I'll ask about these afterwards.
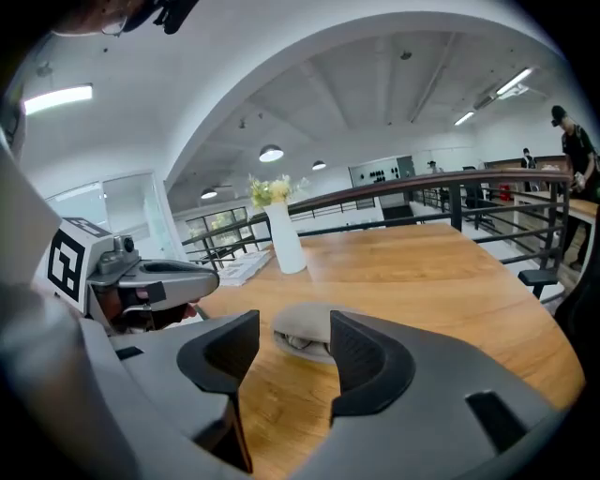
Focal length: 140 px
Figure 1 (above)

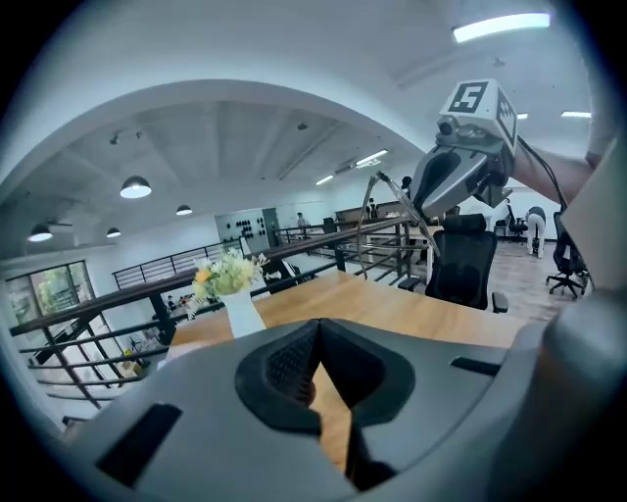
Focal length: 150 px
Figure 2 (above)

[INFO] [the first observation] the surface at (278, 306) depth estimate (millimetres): 335
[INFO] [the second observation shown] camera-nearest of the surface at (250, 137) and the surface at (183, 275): surface at (183, 275)
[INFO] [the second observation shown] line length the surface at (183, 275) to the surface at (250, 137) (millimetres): 4077
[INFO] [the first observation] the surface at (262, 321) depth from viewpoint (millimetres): 294
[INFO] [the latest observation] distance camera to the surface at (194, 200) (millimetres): 4714
